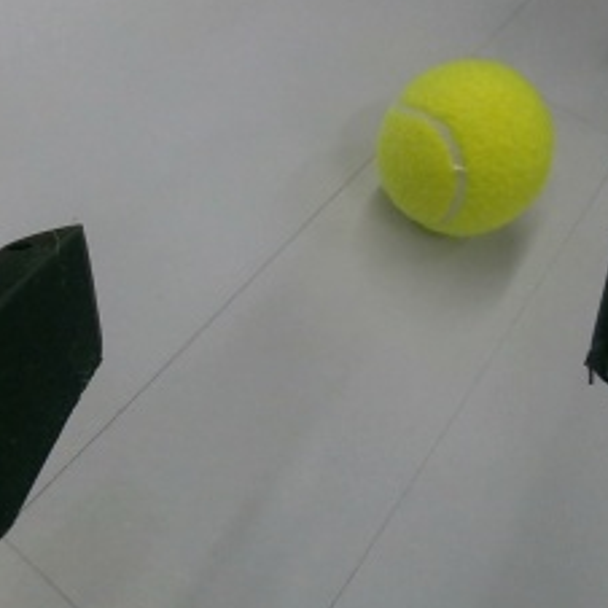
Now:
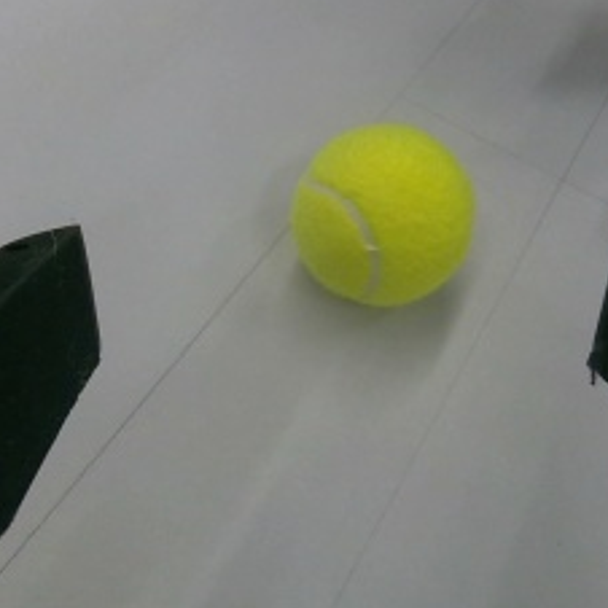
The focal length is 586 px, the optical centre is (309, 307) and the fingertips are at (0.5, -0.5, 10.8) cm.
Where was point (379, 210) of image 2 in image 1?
[469, 132]
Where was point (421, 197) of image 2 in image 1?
[510, 123]
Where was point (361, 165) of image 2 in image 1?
[455, 90]
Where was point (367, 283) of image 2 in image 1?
[450, 205]
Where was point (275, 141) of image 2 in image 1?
[354, 87]
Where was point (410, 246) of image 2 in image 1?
[496, 168]
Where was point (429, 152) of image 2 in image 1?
[518, 84]
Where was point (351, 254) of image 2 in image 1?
[437, 174]
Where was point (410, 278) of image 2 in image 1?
[492, 202]
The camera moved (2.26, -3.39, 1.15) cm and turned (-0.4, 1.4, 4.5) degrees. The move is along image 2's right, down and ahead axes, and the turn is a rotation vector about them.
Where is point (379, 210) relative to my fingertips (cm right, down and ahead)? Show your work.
Same point in image 1: (469, 132)
Lens distortion: small
Without the rotation = (469, 132) rotated by (0.4, -1.4, -4.5) degrees = (440, 117)
Shift in y = 117 − 210 = -93 px
Pixels from centre = 117 − 307 = -190 px
Depth = (focal length × move down − pixels from centre × move ahead) / shift = (586 × (-3.39) − (-190) × 1.15) / (-93) = (-1986.54 − (-218.5)) / (-93) = -1768.04 / (-93) = 19.0 cm
Right of the camera = (x − centre x) × depth / focal length = (379 − 309) × 19.0 / 586 = 2.3 cm
Down from the camera = (y − centre y) × depth / focal length = (210 − 307) × 19.0 / 586 = -3.1 cm
From the fingertips = (right, down, depth) − fingertips = (2.3, -3.1, 19.0) − (0.5, -0.5, 10.8) = (1.8, -2.6, 8.2) cm
Is that point where the fingertips would close? no
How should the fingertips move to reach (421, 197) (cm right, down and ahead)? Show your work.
Same point in image 1: (510, 123)
Lens distortion: small
Without the rotation = (510, 123) rotated by (0.4, -1.4, -4.5) degrees = (480, 105)
Shift in y = 105 − 197 = -92 px
Pixels from centre = 105 − 307 = -202 px
Depth = (focal length × move down − pixels from centre × move ahead) / shift = (586 × (-3.39) − (-202) × 1.15) / (-92) = (-1986.54 − (-232.3)) / (-92) = -1754.24 / (-92) = 19.1 cm
Right of the camera = (x − centre x) × depth / focal length = (421 − 309) × 19.1 / 586 = 3.7 cm
Down from the camera = (y − centre y) × depth / focal length = (197 − 307) × 19.1 / 586 = -3.6 cm
From the fingertips = (right, down, depth) − fingertips = (3.7, -3.6, 19.1) − (0.5, -0.5, 10.8) = (3.2, -3.1, 8.3) cm
Is that point where the fingertips would close? no
